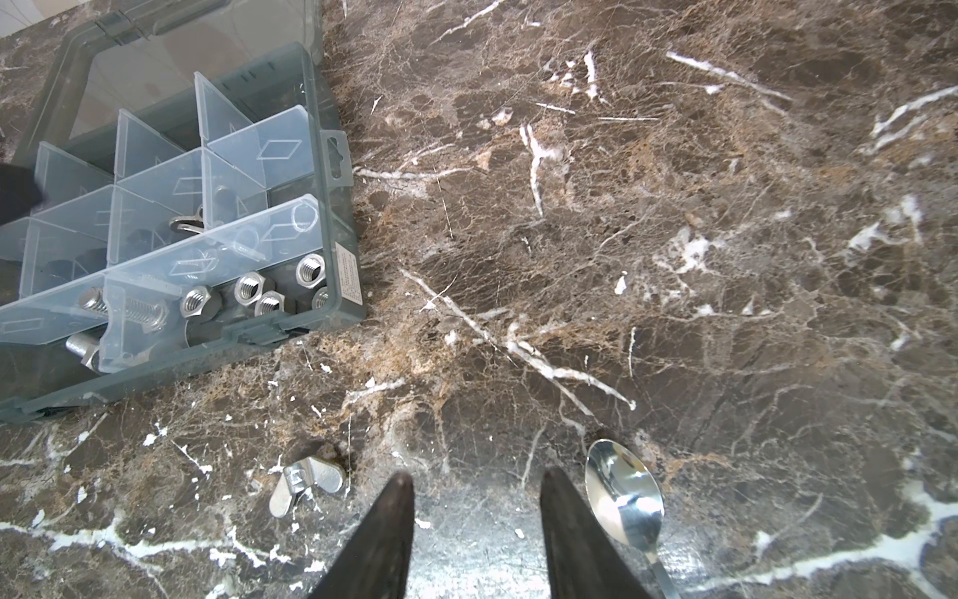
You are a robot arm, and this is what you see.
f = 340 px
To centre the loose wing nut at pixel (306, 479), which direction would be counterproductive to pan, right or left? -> right
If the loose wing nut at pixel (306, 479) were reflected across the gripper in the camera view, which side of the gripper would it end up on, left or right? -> right
